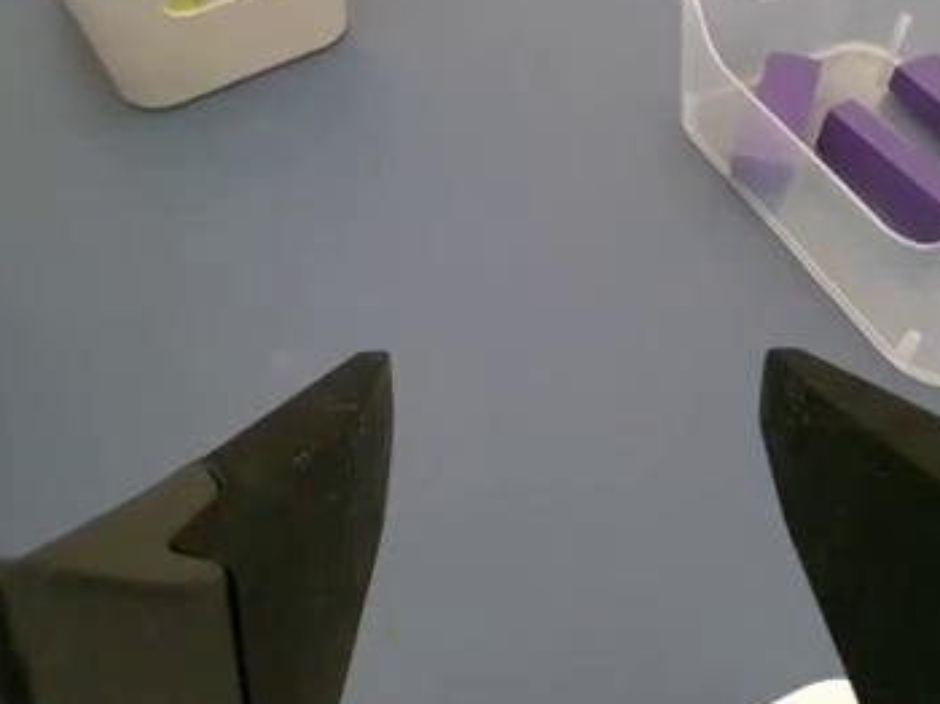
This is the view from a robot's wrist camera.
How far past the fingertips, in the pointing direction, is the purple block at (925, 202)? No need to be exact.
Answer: Approximately 23 centimeters
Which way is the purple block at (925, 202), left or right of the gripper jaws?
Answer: Right
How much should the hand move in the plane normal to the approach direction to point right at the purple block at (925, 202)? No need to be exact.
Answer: 16 centimeters right, 5 centimeters down
